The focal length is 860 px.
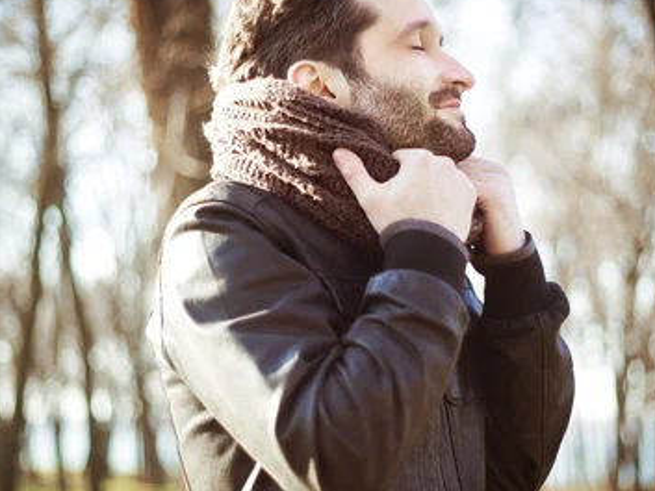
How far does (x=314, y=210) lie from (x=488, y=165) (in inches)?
19.5

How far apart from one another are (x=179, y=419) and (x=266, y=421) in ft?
1.31

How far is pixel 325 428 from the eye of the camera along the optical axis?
4.31 feet

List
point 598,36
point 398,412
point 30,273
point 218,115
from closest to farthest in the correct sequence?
point 398,412 → point 218,115 → point 30,273 → point 598,36

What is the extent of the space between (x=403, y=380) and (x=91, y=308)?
41.8 meters

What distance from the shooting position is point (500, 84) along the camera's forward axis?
2192 centimetres

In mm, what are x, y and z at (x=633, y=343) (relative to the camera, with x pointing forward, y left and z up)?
(24352, -8739, -2807)

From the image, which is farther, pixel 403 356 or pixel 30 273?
pixel 30 273

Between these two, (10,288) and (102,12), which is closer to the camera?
(102,12)

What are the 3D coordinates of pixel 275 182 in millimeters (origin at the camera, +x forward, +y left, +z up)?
(1708, 102, 124)

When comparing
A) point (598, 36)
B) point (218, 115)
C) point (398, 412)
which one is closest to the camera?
point (398, 412)

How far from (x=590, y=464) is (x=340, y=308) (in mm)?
51637

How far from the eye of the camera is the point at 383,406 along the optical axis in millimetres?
1332

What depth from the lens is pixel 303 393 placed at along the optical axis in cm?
135

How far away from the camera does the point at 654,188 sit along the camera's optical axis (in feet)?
68.6

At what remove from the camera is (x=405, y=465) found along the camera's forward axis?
5.25ft

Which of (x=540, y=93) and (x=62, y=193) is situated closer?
(x=62, y=193)

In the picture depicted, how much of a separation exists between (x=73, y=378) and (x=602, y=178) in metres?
31.7

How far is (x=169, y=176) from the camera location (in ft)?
21.2

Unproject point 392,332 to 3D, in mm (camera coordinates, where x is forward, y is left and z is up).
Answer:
(1398, -106, -142)

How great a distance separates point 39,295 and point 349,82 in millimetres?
9550

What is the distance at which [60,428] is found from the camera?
35.1m

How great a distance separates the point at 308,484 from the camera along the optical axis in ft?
4.41
